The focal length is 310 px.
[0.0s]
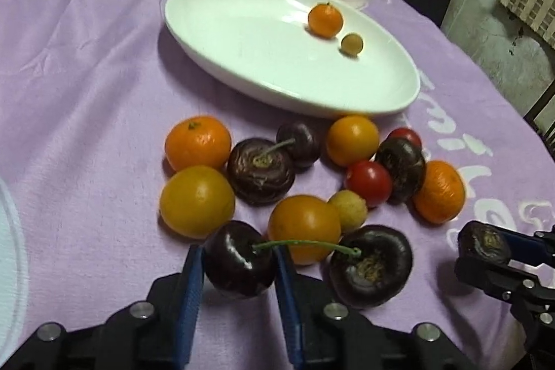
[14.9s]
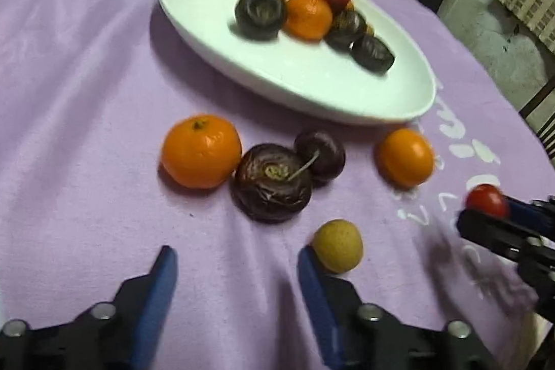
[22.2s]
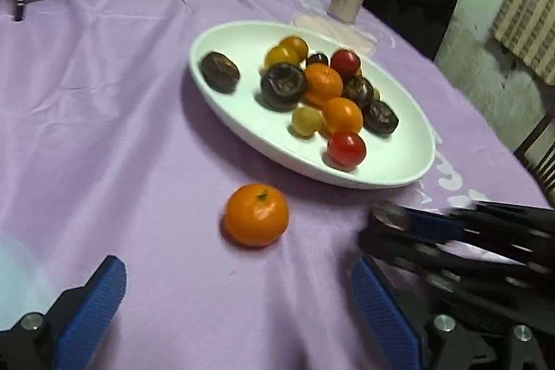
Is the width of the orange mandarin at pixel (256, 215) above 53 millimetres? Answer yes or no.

No.

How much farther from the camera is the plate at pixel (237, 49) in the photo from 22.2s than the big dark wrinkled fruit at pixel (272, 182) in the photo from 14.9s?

178 millimetres.

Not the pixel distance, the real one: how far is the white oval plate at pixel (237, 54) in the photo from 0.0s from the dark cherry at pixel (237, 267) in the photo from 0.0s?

209 millimetres.

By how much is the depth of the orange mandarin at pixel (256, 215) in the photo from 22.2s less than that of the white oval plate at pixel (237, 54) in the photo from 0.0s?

93 millimetres.

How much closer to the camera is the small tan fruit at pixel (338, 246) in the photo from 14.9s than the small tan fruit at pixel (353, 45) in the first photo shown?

165 millimetres.

